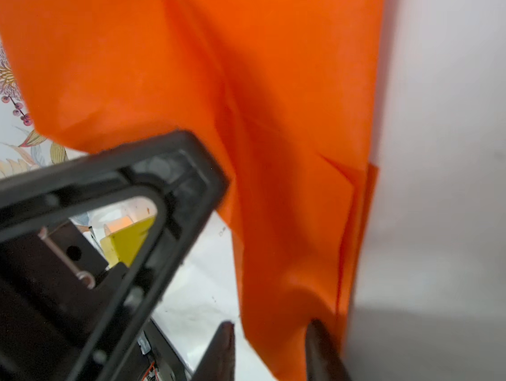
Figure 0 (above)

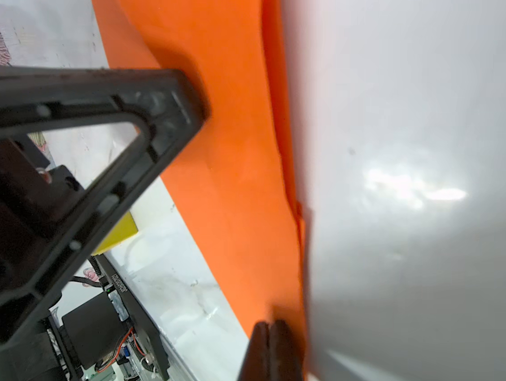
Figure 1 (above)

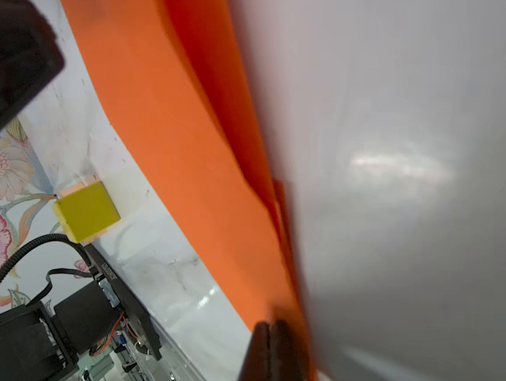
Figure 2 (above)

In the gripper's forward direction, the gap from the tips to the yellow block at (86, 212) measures eleven centimetres.
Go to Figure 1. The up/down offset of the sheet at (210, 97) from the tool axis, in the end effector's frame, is seven centimetres up.
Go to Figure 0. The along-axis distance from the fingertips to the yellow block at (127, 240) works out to eight centimetres.
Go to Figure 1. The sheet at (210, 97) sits seven centimetres from the camera.
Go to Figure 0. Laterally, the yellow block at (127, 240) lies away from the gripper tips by eight centimetres to the left.
